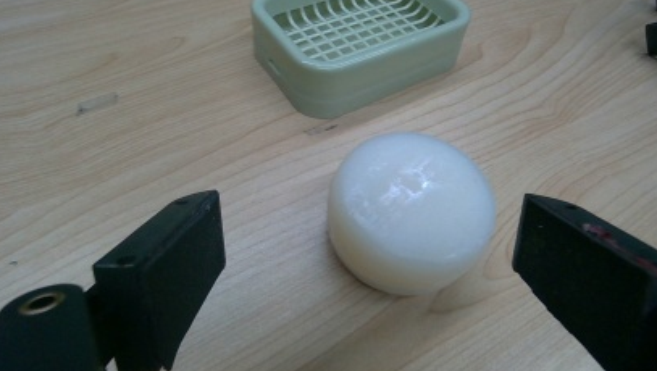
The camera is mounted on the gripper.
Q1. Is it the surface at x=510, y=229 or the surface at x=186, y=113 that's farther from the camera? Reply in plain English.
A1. The surface at x=186, y=113, it's more distant.

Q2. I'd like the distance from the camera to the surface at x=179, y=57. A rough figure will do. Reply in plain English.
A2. About 22 cm.

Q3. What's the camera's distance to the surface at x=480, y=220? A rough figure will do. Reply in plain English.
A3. Looks like 13 cm.

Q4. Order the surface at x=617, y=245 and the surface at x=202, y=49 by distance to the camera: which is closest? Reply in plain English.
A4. That's the surface at x=617, y=245.

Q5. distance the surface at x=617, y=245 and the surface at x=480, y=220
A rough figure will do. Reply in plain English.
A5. Roughly 7 cm in a straight line.

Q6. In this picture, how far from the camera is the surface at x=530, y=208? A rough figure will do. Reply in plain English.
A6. 8 cm or so.

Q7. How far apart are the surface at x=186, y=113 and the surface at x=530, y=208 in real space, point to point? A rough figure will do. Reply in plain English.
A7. About 18 cm.

